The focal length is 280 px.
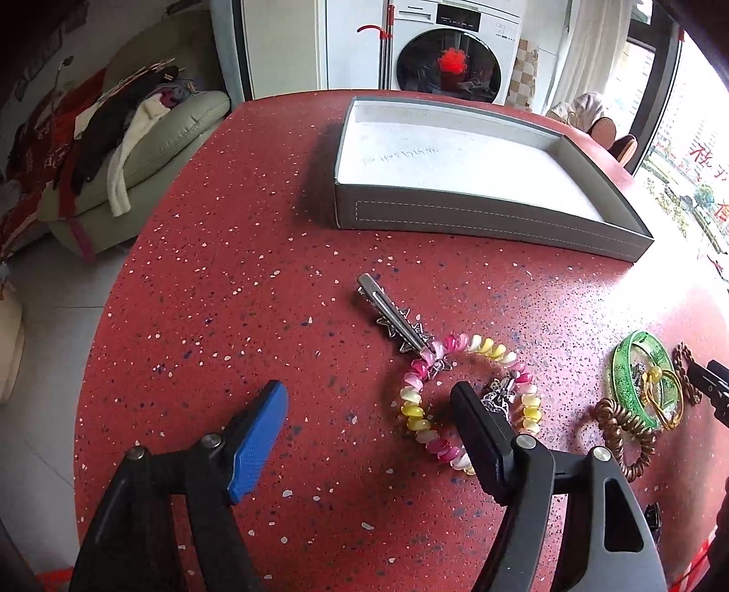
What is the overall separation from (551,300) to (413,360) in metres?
0.108

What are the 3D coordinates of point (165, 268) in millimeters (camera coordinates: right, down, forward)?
(-148, -32, 165)

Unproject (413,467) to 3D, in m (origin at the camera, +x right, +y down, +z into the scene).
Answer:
(0.019, 0.067, 0.106)

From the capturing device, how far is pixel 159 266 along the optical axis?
0.547 ft

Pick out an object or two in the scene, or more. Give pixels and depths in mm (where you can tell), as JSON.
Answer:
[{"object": "pink-and-yellow bead bracelet", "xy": [412, 401]}, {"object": "silver star hair clip", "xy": [392, 314], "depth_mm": 137}, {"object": "grey tray", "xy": [478, 218], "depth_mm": 162}]

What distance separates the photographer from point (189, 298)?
152mm

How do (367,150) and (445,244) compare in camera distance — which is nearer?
(445,244)

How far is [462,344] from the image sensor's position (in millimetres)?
122

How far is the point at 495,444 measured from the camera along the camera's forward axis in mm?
71

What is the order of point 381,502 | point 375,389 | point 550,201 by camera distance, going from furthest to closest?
point 550,201 → point 375,389 → point 381,502

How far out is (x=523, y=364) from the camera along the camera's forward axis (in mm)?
120

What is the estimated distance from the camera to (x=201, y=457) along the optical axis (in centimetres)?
6.2

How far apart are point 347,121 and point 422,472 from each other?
0.851ft

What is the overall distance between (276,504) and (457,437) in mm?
86

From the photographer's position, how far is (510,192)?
8.15 inches

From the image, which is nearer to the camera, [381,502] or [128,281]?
[381,502]

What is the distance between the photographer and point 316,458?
0.355 feet

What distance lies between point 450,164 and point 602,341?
194mm
